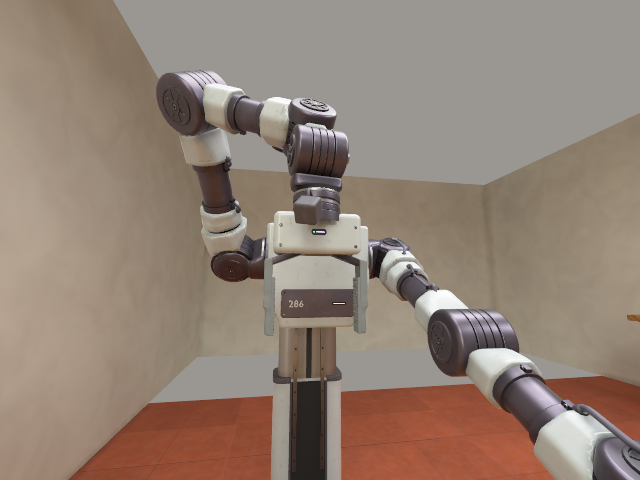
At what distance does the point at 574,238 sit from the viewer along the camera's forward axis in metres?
3.92

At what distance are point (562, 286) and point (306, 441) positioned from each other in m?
4.92

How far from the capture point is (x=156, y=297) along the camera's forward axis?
110.82 inches

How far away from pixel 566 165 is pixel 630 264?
1603 mm

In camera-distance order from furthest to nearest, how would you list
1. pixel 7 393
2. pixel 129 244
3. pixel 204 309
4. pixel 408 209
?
pixel 408 209, pixel 204 309, pixel 129 244, pixel 7 393

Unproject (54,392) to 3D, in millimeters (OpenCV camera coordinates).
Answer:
(-1496, 859, 1536)

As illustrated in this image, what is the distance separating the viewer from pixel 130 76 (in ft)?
7.28

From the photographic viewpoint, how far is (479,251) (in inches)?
213.72

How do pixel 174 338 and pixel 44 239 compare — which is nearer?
pixel 44 239

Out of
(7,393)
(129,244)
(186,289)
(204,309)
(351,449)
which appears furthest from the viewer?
(204,309)

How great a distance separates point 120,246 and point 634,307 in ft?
17.98

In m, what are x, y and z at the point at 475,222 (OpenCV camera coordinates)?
(3.146, -0.354, 5.512)

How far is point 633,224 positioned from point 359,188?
12.058 ft

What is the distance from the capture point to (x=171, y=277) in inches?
126.10

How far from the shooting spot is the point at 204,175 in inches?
21.29

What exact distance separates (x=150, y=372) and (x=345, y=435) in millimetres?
1994

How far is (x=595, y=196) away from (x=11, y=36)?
223.58 inches

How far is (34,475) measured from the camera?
4.661 feet

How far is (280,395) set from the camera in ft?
2.59

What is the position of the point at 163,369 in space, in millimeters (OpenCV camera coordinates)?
(-1748, 1447, 3044)

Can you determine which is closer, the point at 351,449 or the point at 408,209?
the point at 351,449

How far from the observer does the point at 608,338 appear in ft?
11.45

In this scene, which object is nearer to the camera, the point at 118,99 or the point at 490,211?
the point at 118,99
